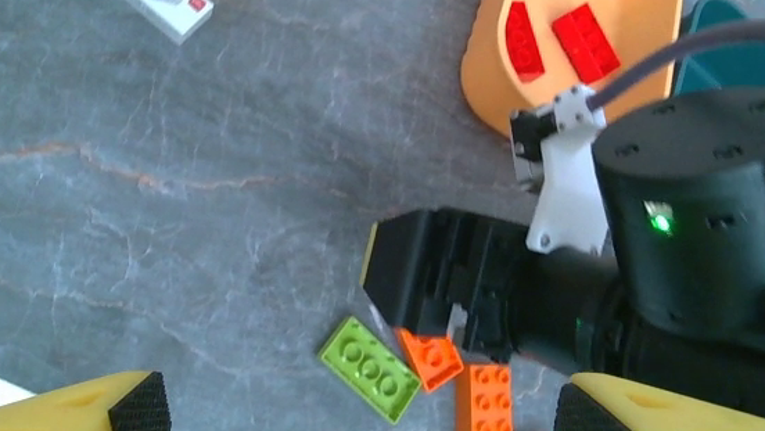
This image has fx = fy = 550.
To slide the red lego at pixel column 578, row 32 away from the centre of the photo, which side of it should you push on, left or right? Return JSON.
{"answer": "left"}
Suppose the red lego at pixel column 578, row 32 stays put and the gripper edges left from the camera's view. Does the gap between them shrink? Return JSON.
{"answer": "no"}
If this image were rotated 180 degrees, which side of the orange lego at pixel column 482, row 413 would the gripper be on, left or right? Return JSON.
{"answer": "right"}
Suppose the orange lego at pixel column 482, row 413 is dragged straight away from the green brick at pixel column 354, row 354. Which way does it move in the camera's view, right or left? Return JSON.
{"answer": "right"}
